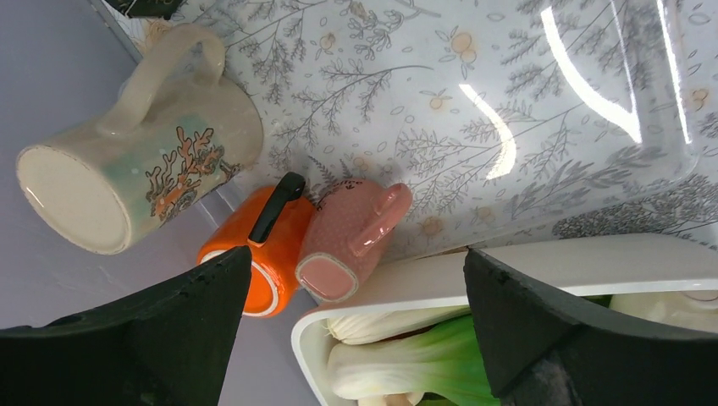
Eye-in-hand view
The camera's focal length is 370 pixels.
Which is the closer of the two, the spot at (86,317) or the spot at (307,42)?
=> The spot at (86,317)
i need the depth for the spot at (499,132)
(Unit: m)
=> 0.259 metres
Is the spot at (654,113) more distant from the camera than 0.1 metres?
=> Yep
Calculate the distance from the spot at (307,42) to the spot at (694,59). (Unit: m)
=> 0.240 metres
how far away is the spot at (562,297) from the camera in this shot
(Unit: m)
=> 0.091 metres
